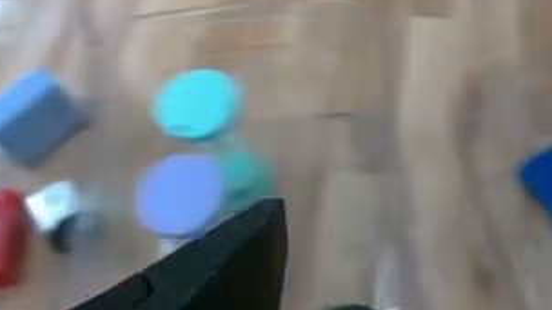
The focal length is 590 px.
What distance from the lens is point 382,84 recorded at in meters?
0.437

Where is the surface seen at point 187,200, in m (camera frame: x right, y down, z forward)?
(-0.041, 0.022, 0.300)

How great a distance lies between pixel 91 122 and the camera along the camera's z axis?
1.521 feet

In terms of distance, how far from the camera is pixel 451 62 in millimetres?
436

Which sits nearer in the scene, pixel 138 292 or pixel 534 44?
pixel 138 292

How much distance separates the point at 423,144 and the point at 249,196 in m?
0.126

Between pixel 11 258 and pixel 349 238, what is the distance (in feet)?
0.689

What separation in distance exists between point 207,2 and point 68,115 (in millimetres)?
147

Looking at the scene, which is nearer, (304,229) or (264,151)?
(304,229)

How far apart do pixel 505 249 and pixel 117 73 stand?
32.1 cm

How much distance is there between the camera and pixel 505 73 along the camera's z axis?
422mm

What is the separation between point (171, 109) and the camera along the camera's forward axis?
1.086ft

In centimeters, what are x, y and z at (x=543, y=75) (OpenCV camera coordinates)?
(20.2, -6.0, 41.5)

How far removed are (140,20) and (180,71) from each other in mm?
68

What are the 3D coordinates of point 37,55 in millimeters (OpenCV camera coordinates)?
(-187, -81, 508)

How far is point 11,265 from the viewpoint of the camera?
0.400 meters

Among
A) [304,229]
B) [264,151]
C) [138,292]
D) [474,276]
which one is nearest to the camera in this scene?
[138,292]

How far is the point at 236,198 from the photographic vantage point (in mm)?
388

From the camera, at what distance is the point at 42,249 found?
0.419m

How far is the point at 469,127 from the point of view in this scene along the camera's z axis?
1.331 ft

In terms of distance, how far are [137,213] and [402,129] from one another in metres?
0.190

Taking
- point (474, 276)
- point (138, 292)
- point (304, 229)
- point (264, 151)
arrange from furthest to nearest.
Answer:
1. point (264, 151)
2. point (304, 229)
3. point (474, 276)
4. point (138, 292)

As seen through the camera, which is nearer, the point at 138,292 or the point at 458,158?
the point at 138,292
